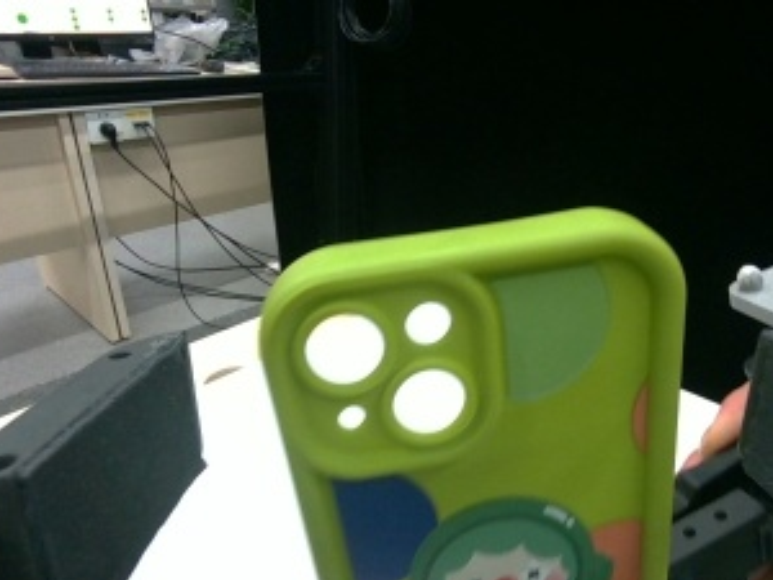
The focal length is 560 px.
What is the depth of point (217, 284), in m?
2.037
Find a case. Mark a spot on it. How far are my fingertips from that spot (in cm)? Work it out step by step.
Where the fingertips would meet: at (470, 347), depth: about 11.4 cm
Case: at (485, 426), depth: about 9.6 cm
Ahead = object depth - fingertip depth = 9.6 - 11.4 = -1.8 cm
Right of the fingertips: about 0.1 cm
Down from the fingertips: about 1.2 cm
Total distance = sqrt(ahead^2 + right^2 + down^2) = sqrt((-1.8)^2 + 0.1^2 + 1.2^2) = 2.2 cm
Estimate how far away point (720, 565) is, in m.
0.155
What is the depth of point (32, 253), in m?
1.465
